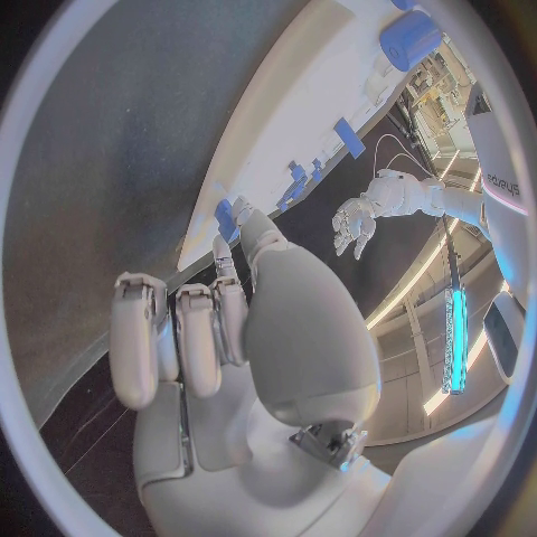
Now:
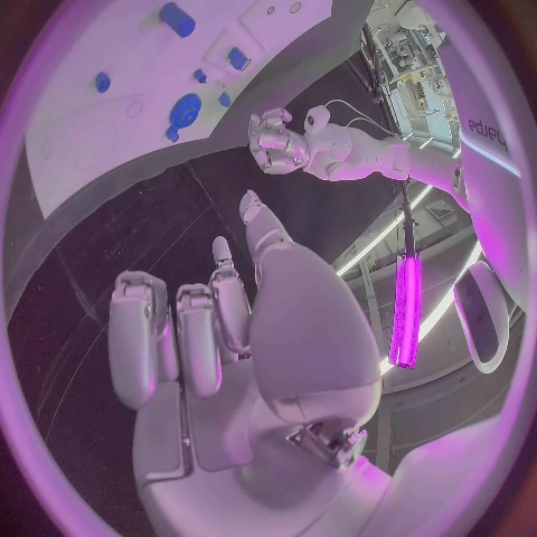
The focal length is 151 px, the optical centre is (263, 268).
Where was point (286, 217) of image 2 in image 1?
[337, 264]
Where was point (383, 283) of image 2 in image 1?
[428, 317]
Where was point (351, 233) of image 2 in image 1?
[397, 272]
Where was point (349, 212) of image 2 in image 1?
[394, 251]
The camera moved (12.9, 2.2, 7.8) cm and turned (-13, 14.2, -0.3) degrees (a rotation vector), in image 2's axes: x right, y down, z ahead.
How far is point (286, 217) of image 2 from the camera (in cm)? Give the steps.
Match in image 1: (337, 264)
Lens distortion: too large to triangulate
Estimated depth ≈ 114.9 cm
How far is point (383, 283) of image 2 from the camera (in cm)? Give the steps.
Match in image 1: (428, 317)
Lens distortion: too large to triangulate
Estimated depth ≈ 247.1 cm
